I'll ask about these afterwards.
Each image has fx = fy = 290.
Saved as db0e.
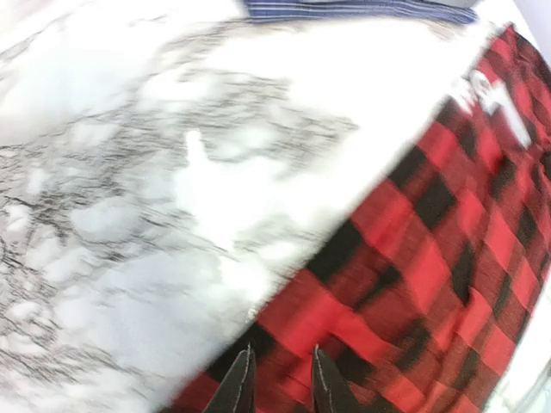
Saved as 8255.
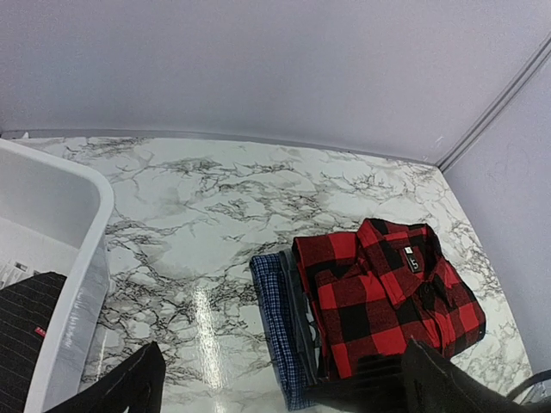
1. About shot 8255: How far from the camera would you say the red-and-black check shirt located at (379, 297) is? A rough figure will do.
Roughly 12 inches
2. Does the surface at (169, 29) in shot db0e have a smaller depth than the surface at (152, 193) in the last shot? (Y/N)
Y
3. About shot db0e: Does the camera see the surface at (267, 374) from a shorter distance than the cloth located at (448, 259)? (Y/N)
Y
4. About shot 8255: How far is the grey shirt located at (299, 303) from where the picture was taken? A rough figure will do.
Roughly 14 inches
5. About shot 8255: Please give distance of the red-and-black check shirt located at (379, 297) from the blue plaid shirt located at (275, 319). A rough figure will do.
Roughly 5 inches
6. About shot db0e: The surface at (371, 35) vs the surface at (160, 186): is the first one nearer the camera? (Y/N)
N
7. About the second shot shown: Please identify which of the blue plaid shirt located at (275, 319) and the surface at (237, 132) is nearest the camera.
The blue plaid shirt located at (275, 319)
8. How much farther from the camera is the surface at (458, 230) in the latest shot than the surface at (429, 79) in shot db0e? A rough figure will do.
18 inches
